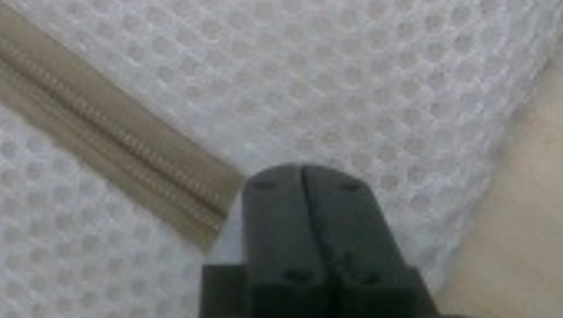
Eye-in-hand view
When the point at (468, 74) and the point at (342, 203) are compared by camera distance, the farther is the point at (468, 74).
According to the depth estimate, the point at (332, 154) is 10.3 centimetres from the camera.
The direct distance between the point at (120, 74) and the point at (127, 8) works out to 1.1 centimetres.
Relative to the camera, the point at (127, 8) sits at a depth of 11.5 centimetres.
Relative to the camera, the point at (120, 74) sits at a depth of 11.6 centimetres.
